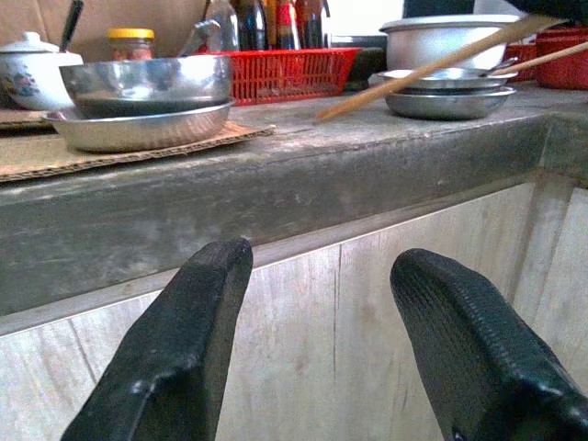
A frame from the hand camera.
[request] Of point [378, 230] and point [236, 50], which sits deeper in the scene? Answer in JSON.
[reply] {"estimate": "point [236, 50]"}
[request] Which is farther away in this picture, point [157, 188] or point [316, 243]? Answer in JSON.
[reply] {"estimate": "point [316, 243]"}
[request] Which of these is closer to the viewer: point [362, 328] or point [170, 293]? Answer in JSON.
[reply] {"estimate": "point [170, 293]"}
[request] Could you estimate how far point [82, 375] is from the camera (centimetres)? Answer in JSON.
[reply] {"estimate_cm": 29.0}
